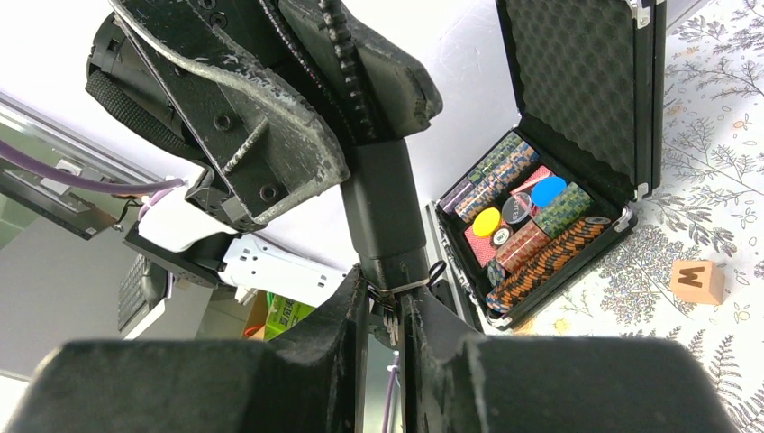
Which way must you shift to be aligned with the black case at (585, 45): left or right? Right
Under 810 mm from my fingertips to the small wooden block? Yep
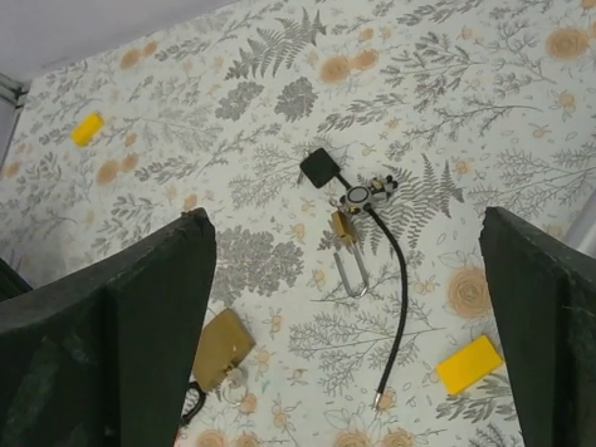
Which way must you shift to be aligned with the small square brass-coloured padlock: left or right? Left
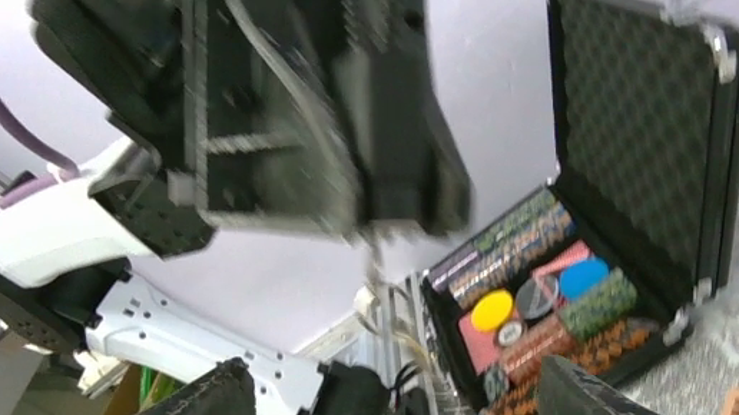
Which way must you shift to be aligned with the black case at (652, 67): left or right? Right
